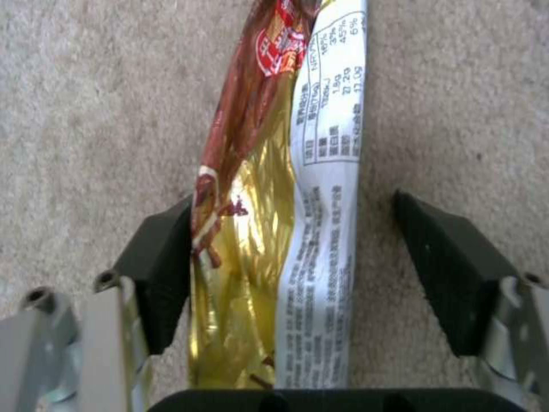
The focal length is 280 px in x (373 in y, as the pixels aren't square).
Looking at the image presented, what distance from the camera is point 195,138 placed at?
133mm

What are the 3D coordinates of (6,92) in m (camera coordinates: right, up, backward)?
(-0.146, 0.046, -0.148)

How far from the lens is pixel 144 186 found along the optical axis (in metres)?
0.136

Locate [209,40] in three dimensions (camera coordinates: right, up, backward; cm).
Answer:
(-3.3, 6.1, -13.4)

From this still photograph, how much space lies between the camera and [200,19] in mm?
134

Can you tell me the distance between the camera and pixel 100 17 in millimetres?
139

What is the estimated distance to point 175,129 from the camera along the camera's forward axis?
0.442ft

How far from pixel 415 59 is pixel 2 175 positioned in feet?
0.698

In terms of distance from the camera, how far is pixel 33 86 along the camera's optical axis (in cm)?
14.7

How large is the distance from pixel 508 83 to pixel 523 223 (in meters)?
0.048

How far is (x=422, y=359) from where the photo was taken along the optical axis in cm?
12.0

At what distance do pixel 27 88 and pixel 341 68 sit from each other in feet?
0.540

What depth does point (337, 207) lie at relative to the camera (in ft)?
0.337

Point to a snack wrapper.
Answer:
(274, 229)

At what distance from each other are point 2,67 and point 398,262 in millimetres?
217
